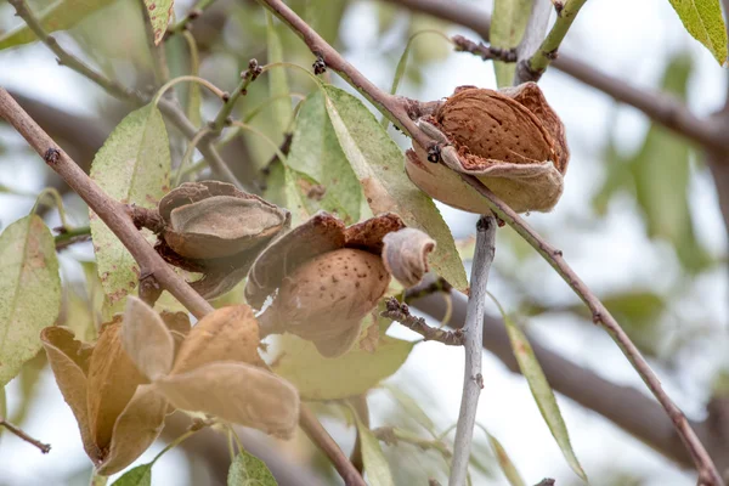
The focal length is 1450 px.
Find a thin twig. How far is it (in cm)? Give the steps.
Position in the image: (420, 325)
Opposite edges: (385, 306), (462, 344)
Span in pixels = √((462 − 385)² + (344 − 306)²) = 86 px
True span ≈ 2.1 cm
Depth = focal length × true span ÷ span in pixels = 1450 × 2.1 ÷ 86 = 35.4 cm
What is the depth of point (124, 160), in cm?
38.9
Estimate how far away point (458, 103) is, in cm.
36.5
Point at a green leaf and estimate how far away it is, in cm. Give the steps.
Position in the image: (391, 180)
Opposite edges: (326, 85), (467, 287)
Span in pixels = √((467 − 326)² + (287 − 85)²) = 246 px
True span ≈ 6.4 cm
Depth = focal length × true span ÷ span in pixels = 1450 × 6.4 ÷ 246 = 37.7 cm
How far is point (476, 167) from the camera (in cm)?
34.9
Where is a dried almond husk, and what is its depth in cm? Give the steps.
Position in the image: (495, 150)
Opposite edges: (407, 154), (566, 146)
Span in pixels = √((566 − 407)² + (154 − 146)²) = 159 px
True span ≈ 4.0 cm
Depth = focal length × true span ÷ span in pixels = 1450 × 4.0 ÷ 159 = 36.5 cm
